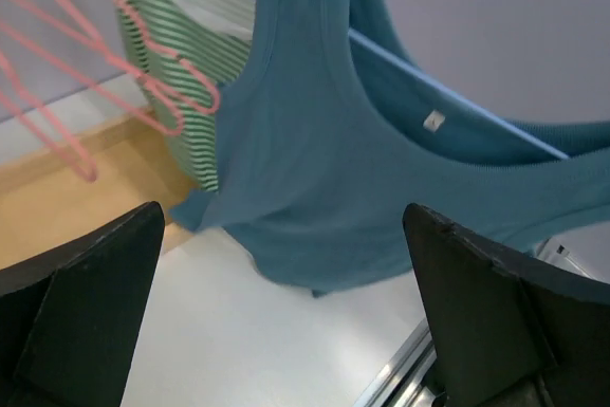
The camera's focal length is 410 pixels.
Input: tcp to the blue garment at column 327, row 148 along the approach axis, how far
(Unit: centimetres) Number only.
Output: 15.0
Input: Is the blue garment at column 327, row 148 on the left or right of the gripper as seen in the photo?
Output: right
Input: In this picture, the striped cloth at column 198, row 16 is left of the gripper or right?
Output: left
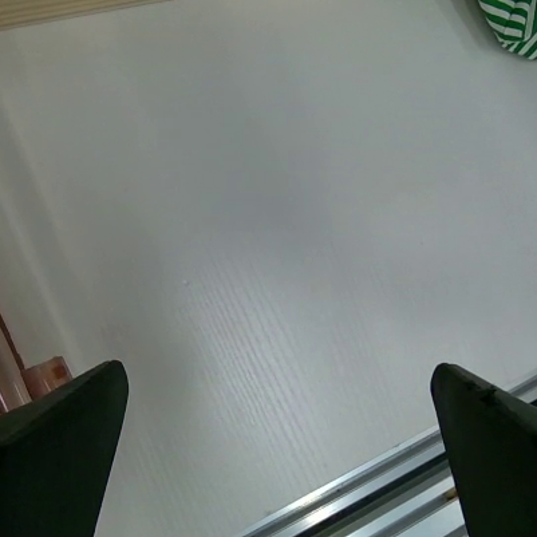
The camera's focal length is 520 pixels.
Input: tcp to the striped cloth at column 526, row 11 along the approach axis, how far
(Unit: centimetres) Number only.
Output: 32.6
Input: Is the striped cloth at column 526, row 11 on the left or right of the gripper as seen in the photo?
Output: right
